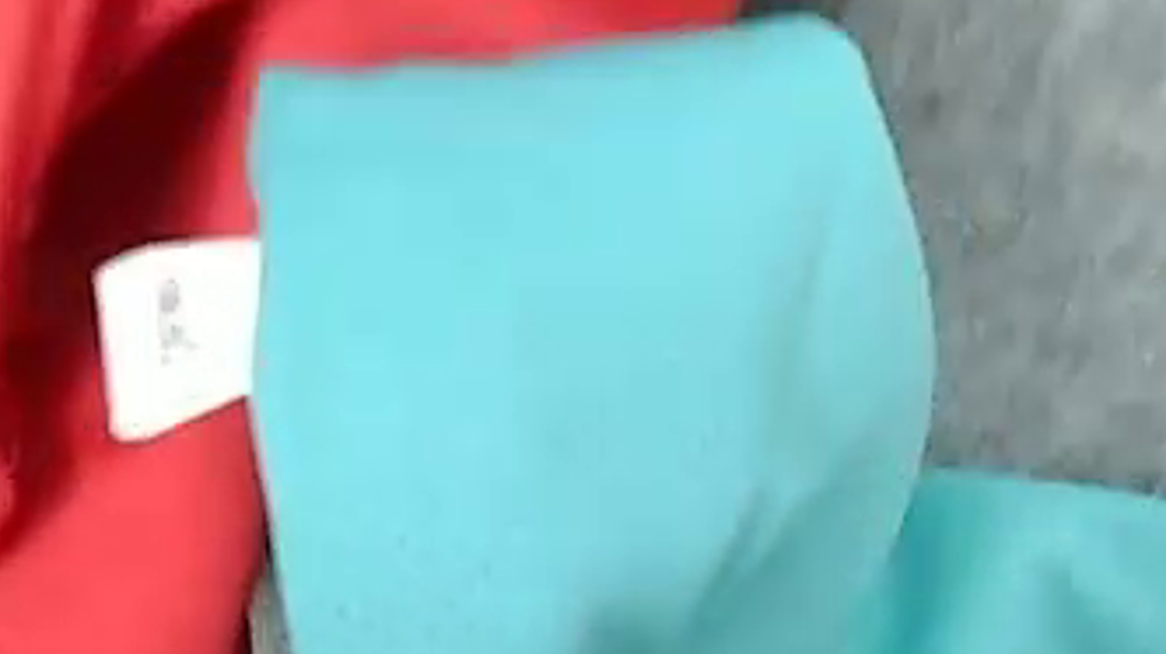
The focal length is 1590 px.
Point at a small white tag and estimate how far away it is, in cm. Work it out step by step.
Pixel: (176, 306)
Opposite edges: (178, 243), (178, 424)
Size in pixels = 424 - 243 = 181 px
Physical size ≈ 1.5 cm
Depth = focal length × physical size / size in pixels = 1590 × 1.5 / 181 = 13.2 cm
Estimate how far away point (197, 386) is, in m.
0.13
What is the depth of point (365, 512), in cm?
11.5
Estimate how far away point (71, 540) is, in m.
0.14
